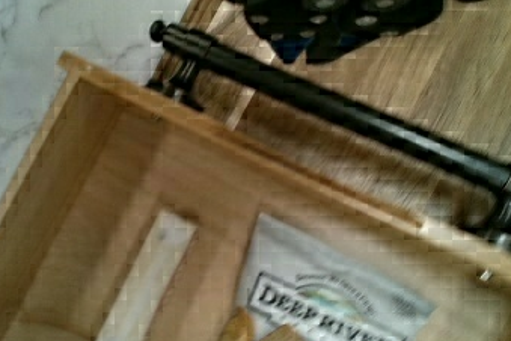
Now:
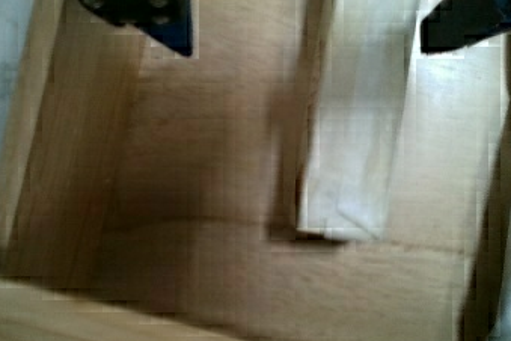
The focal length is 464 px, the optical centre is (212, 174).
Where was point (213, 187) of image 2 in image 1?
[74, 312]
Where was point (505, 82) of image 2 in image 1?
[233, 300]
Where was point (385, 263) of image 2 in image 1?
out of view
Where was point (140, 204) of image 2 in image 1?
[36, 310]
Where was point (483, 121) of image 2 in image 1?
[216, 318]
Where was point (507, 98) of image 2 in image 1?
[232, 310]
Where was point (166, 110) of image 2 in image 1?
[62, 265]
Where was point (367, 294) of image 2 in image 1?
out of view
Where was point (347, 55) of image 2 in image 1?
[135, 273]
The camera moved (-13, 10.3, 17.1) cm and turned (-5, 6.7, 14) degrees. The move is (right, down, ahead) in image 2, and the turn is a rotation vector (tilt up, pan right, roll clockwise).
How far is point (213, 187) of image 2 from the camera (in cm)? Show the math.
In image 1: (74, 312)
Lens distortion: small
Corrected for the turn = (74, 312) rotated by (5, -6.7, -14) degrees = (51, 310)
Parallax in x = 51 - 213 = -162 px
Pixels from centre = 51 - 212 = -161 px
Depth = (focal length × move right - pixels from centre × move ahead) / parallax = (464 × (-13) - (-161) × 17.1) / (-162) = (-6032 - (-2753.1)) / (-162) = -3278.9 / (-162) = 20.2 cm
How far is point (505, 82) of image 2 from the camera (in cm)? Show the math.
In image 1: (233, 300)
Lens distortion: small
Corrected for the turn = (233, 300) rotated by (5, -6.7, -14) degrees = (204, 256)
Parallax in x = 204 - 505 = -301 px
Pixels from centre = 204 - 212 = -8 px
Depth = (focal length × move right - pixels from centre × move ahead) / parallax = (464 × (-13) - (-8) × 17.1) / (-301) = (-6032 - (-136.8)) / (-301) = -5895.2 / (-301) = 19.6 cm
